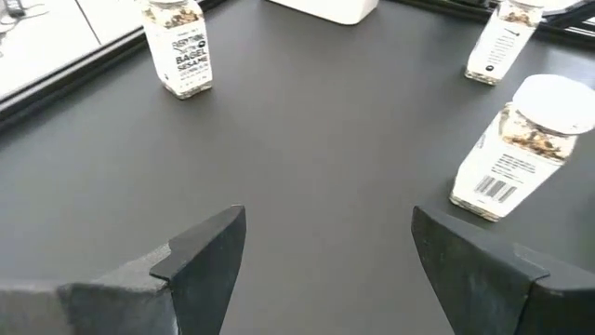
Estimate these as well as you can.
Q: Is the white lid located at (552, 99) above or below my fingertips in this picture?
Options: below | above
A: above
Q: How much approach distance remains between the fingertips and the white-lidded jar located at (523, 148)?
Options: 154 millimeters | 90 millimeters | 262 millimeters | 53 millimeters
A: 90 millimeters
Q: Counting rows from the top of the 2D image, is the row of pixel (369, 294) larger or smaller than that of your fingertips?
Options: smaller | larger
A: larger
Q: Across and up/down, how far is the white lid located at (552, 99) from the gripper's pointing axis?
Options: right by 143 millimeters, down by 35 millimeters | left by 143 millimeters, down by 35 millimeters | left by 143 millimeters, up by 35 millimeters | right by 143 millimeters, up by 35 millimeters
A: right by 143 millimeters, up by 35 millimeters
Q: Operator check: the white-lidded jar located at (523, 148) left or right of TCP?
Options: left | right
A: right
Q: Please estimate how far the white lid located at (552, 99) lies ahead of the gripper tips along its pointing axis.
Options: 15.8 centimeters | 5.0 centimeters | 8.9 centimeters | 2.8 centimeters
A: 8.9 centimeters
